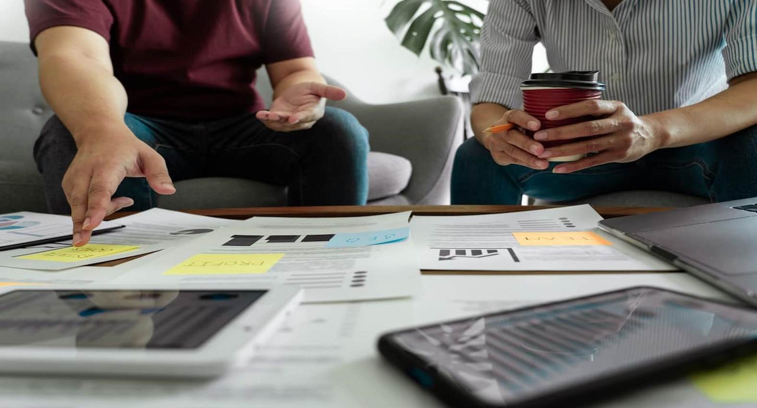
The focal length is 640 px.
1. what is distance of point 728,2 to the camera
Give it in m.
Roughly 0.718 meters.
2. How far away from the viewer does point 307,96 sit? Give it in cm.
Roughly 73.9 centimeters.
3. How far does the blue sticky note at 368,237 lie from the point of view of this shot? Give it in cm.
Roughly 50.3 centimeters.
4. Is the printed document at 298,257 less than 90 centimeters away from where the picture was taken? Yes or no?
Yes.
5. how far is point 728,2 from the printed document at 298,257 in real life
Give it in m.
Roughly 0.585 meters.
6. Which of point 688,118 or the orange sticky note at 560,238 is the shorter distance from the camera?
The orange sticky note at 560,238.
